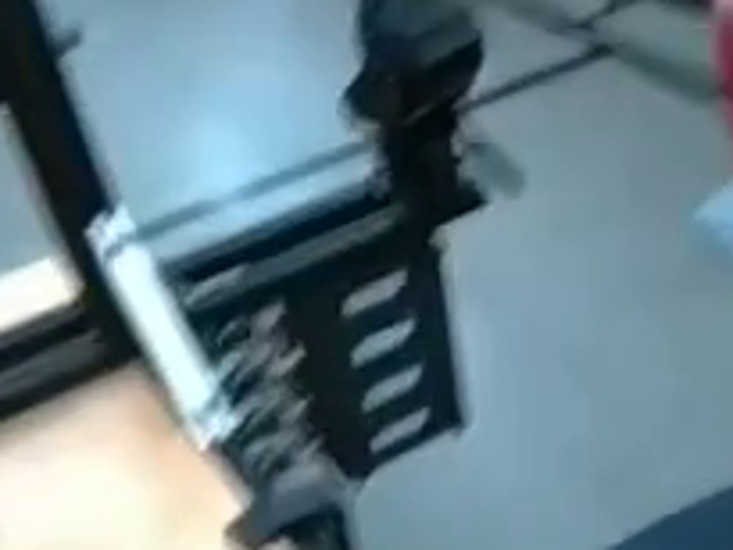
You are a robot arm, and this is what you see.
The distance between the lens and pixel <534, 226> is 7.9 feet.
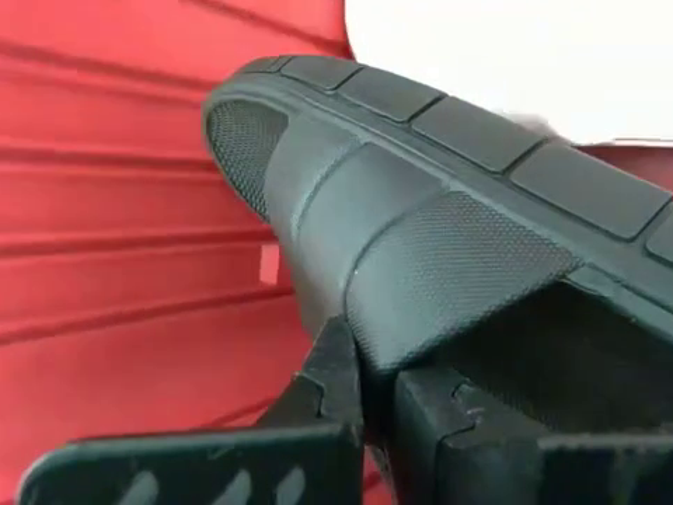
The distance between the lens and pixel <30, 204> is 0.5 feet.
